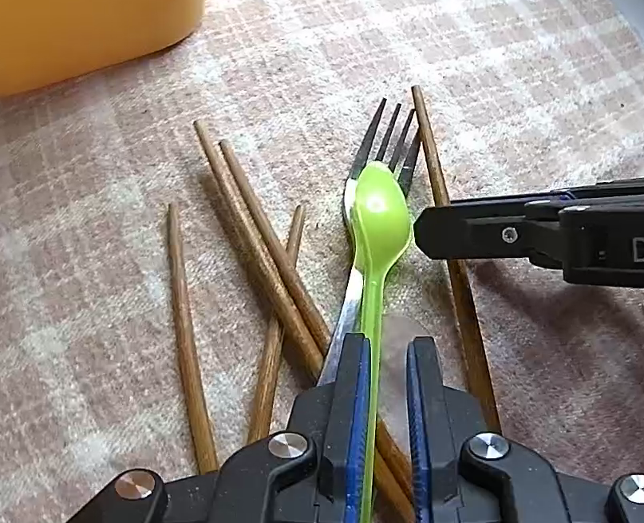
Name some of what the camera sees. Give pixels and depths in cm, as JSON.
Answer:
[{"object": "metal fork", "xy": [386, 136], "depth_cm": 19.7}, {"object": "green plastic spoon", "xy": [374, 239], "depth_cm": 16.6}]

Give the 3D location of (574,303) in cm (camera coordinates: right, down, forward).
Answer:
(10.6, 1.9, 18.9)

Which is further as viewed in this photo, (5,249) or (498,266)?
(498,266)

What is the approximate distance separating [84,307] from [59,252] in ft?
0.07

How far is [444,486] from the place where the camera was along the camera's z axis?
0.07 metres

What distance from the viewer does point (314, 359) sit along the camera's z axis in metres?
0.15

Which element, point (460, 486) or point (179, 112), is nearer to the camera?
point (460, 486)

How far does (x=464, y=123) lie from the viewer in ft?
0.69

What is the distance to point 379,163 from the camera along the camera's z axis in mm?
182

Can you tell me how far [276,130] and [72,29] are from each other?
0.306 feet

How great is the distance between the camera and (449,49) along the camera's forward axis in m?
0.23

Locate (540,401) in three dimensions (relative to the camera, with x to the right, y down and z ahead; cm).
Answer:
(8.3, 5.6, 17.2)

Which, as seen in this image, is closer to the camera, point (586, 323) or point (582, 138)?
point (586, 323)

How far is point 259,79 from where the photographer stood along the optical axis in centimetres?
19.9

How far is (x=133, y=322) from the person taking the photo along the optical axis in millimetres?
158

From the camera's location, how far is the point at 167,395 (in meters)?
0.15

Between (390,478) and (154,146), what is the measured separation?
146 millimetres

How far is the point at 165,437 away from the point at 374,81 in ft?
0.55
